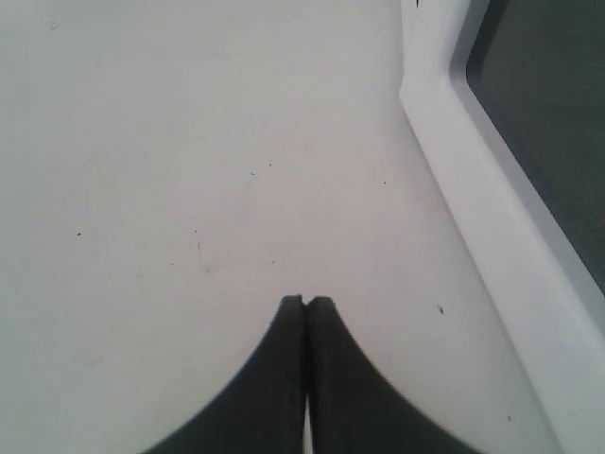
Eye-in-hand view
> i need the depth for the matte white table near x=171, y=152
32.5 centimetres
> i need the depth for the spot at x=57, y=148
32.1 centimetres
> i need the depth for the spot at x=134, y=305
24.9 centimetres
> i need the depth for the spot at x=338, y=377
7.9 centimetres
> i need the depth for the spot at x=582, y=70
19.5 centimetres
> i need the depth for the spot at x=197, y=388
22.3 centimetres
